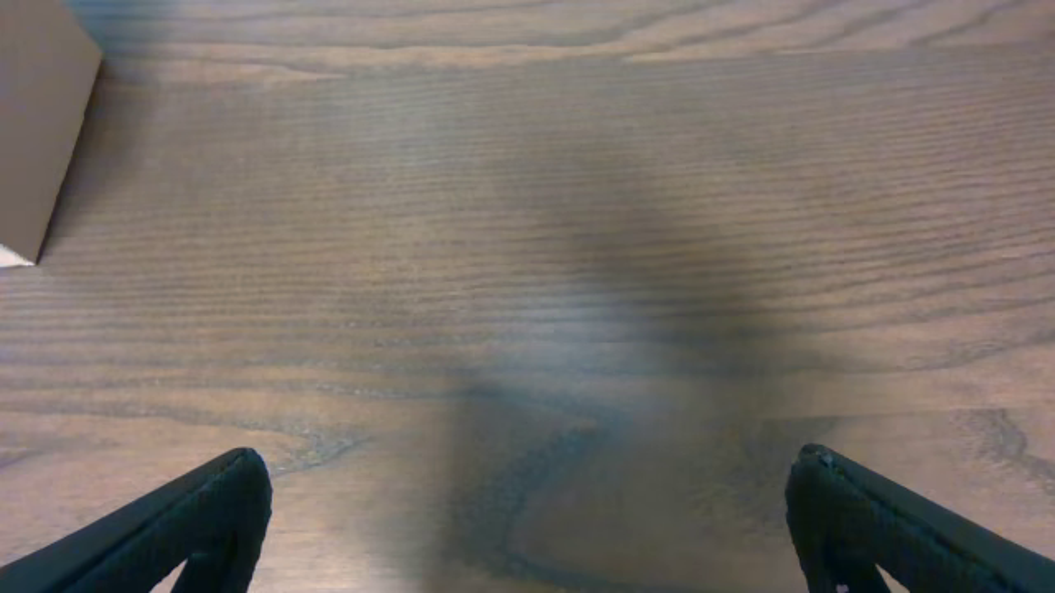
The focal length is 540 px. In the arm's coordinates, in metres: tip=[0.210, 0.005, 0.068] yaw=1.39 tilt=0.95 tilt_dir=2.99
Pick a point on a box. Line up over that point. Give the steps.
Box: at (50, 51)
Where the gripper would land: (533, 536)
Error right in the image: about -0.218 m
Error up in the image: about 0.195 m
Image right, in the arm's axes = (cos(yaw), sin(yaw)) = (cos(1.39), sin(1.39)) = (0.180, 0.984)
Image up, in the arm's axes = (-sin(yaw), cos(yaw)) = (-0.984, 0.180)
Move = error right * image right + error up * image up = -0.218 * (0.180, 0.984) + 0.195 * (-0.984, 0.180) = (-0.231, -0.179) m
New position = tip + move = (0.210, 0.005) + (-0.231, -0.179) = (-0.021, -0.174) m
Distance to move = sqrt((-0.231)^2 + (-0.179)^2) = 0.292 m
Lined up already (within 0.02 m)? 0.292 >= 0.02, so no
